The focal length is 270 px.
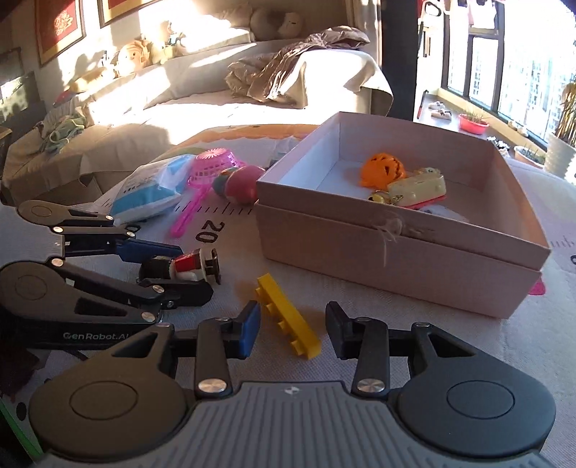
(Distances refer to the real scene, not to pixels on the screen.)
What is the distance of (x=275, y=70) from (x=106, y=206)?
0.79m

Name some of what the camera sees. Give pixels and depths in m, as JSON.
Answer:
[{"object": "brick", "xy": [288, 320], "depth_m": 0.152}]

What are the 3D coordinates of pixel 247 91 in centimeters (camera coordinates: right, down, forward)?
(-17.2, -59.2, 92.0)

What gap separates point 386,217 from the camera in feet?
0.47

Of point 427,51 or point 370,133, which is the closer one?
point 370,133

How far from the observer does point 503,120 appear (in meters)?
1.87

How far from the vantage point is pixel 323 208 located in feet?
0.52

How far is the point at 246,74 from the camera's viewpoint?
1.01 m

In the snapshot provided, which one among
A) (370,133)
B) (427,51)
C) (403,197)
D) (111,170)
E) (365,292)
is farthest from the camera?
(427,51)

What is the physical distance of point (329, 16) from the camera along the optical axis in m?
1.08

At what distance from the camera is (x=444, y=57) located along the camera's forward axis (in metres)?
2.72

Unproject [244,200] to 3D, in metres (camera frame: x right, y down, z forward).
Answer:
(-0.046, -0.042, 0.257)

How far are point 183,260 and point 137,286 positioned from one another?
0.05m

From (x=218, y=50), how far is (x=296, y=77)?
2.552 ft

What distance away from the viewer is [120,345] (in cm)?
6.6

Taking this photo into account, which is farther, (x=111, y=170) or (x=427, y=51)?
(x=427, y=51)

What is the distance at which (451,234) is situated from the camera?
133mm

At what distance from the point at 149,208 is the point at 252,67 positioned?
3.542ft
